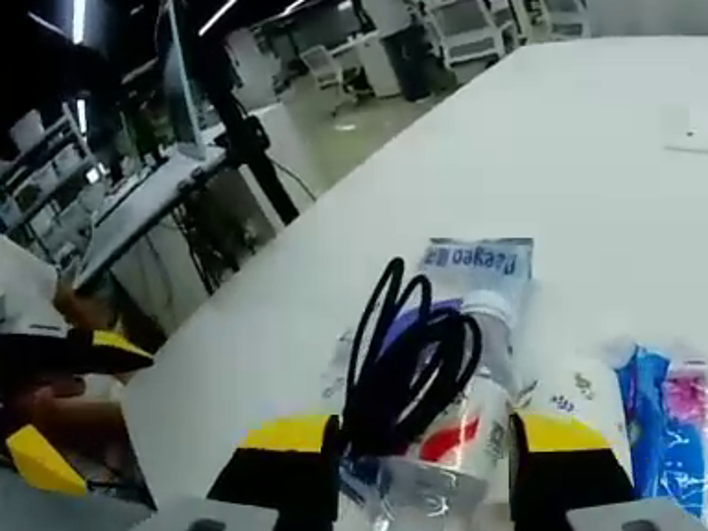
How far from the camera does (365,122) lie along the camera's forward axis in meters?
3.551

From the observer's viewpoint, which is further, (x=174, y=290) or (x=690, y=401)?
(x=174, y=290)

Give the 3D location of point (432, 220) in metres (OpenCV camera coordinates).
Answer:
(0.082, -0.048, 0.403)

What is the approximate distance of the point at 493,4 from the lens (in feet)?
7.791

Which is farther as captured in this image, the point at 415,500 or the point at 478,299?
the point at 478,299

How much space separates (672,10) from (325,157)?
2.850m

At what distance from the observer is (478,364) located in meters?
0.183

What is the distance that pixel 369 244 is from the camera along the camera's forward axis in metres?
0.422

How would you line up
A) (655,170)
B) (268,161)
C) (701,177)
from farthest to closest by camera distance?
(268,161), (655,170), (701,177)

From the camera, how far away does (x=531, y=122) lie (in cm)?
48.2

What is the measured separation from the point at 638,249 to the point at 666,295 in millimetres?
52

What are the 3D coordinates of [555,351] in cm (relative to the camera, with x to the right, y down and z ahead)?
(12.6, 5.7, 22.0)

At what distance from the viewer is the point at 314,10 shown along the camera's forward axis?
4.570 m

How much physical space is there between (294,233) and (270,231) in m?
1.565

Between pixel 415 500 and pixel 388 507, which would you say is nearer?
pixel 415 500

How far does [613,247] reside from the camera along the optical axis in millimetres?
255

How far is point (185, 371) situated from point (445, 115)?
0.578 m

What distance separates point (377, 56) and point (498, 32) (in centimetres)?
165.7

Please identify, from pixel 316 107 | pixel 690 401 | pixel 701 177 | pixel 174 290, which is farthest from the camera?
pixel 316 107

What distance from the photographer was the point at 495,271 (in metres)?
0.274

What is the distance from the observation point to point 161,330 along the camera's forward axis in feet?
5.438

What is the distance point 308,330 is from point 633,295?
272 mm

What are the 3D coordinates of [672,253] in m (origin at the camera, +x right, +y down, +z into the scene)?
(0.233, -0.005, 0.218)
